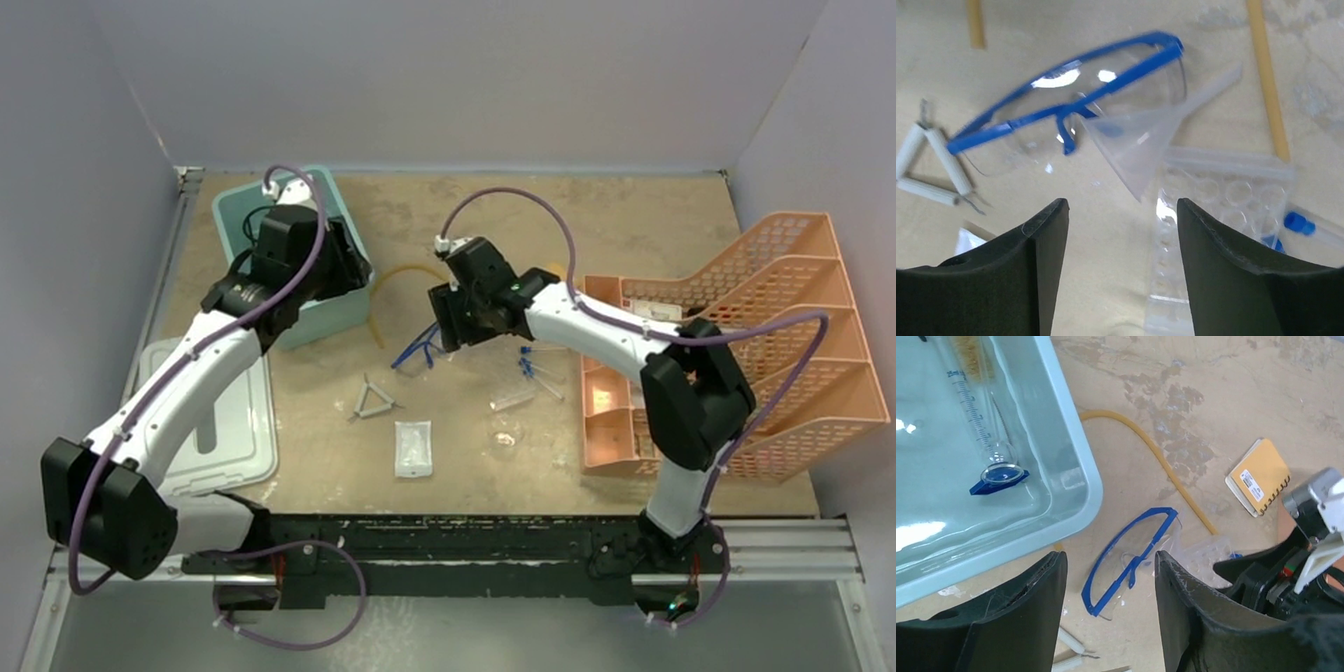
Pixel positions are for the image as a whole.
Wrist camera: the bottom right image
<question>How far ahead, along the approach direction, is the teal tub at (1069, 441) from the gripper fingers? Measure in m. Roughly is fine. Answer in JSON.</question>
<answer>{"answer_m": 0.09}</answer>
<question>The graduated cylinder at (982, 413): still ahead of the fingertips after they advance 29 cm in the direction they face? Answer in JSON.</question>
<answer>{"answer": false}</answer>
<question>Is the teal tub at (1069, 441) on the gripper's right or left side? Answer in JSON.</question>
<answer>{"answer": "left"}</answer>
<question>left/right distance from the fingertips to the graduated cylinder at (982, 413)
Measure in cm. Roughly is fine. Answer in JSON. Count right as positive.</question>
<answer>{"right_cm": -14}</answer>
